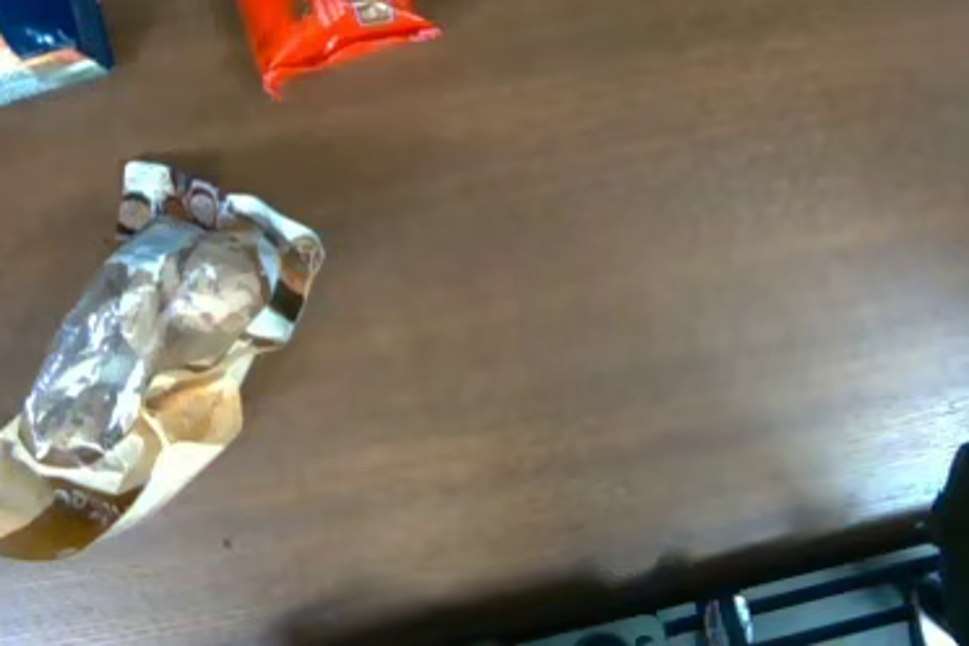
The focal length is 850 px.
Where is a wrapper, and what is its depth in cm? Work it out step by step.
Pixel: (188, 306)
Opposite edges: (46, 559), (238, 195)
Apparent size = sqrt((238 - 46)^2 + (559 - 195)^2) = 412 px
True size: about 18.2 cm
Depth = focal length * true size / apparent size = 850 * 18.2 / 412 = 37.5 cm
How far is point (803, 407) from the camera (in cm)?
43.6
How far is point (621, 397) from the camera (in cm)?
42.8
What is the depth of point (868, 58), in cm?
45.4
